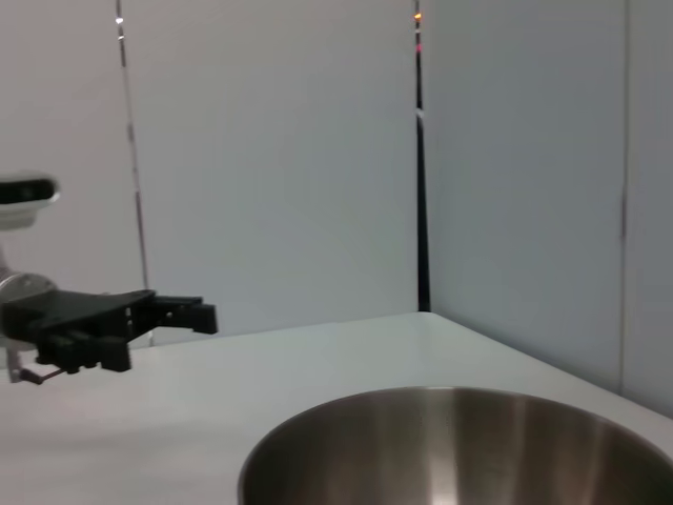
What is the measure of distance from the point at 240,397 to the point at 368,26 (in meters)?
0.537

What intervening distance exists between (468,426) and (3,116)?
25.48 inches

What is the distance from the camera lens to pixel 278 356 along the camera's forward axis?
81.0 centimetres

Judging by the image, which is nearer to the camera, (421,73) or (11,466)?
(11,466)

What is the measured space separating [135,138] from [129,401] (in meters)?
0.332

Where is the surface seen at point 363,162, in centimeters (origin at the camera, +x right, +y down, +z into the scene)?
(2.9, -13.4, 92.9)

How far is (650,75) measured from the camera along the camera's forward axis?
578 mm

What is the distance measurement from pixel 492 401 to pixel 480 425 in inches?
0.69

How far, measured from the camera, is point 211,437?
22.90 inches

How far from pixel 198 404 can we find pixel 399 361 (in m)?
0.250

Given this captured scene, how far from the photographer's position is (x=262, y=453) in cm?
35.4

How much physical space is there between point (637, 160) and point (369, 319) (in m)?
0.481

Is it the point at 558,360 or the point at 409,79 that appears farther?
the point at 409,79

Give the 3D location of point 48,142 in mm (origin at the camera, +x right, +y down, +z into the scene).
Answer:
(-355, -134, 775)

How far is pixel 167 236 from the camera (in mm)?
845

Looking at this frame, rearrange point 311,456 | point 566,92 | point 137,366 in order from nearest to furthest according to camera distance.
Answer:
1. point 311,456
2. point 566,92
3. point 137,366

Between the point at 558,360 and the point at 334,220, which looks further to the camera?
the point at 334,220

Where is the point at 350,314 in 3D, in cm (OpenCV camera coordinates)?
(1.1, 9.1, 96.6)

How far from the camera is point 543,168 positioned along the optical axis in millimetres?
734

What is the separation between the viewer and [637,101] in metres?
0.595

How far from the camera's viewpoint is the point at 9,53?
74.5 centimetres

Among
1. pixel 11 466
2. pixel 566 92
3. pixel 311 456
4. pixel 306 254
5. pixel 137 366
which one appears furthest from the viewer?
pixel 306 254

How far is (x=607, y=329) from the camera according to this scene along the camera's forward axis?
668 millimetres
